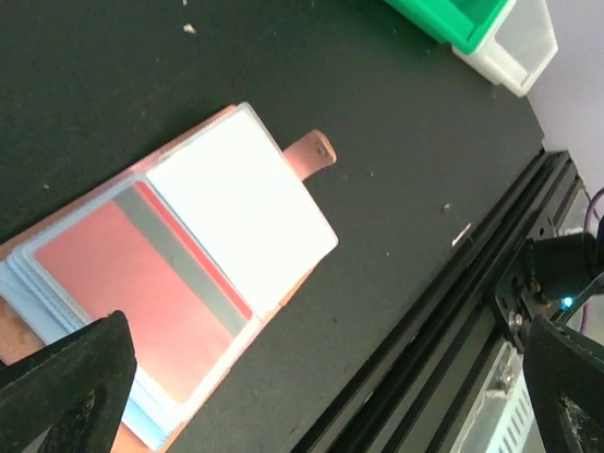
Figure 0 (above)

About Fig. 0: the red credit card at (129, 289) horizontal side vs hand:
left
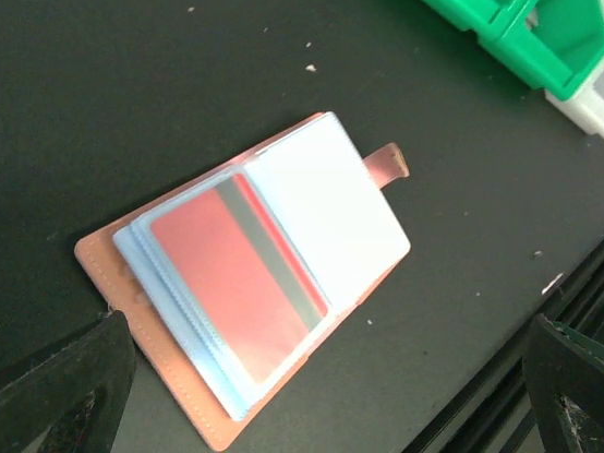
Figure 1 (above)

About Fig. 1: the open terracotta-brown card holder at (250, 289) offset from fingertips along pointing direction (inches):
3.4
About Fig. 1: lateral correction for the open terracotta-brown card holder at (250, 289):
left
